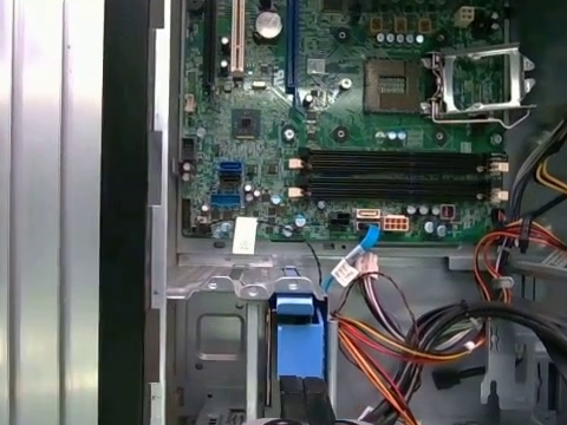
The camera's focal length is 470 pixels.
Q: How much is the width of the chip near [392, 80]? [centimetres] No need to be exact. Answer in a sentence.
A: The chip near [392, 80] is approximately 4 cm in width.
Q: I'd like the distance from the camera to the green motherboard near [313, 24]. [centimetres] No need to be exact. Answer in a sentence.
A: Measured from the camera, the green motherboard near [313, 24] is 35 cm away.
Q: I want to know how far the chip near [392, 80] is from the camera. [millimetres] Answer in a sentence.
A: The chip near [392, 80] is at a depth of 353 mm.
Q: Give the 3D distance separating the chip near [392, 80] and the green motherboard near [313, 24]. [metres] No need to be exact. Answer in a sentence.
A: The distance of the chip near [392, 80] from the green motherboard near [313, 24] is about 0.07 m.
